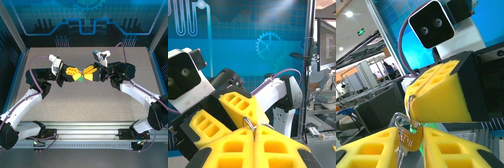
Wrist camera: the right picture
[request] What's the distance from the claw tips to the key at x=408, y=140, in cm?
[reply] 1.0
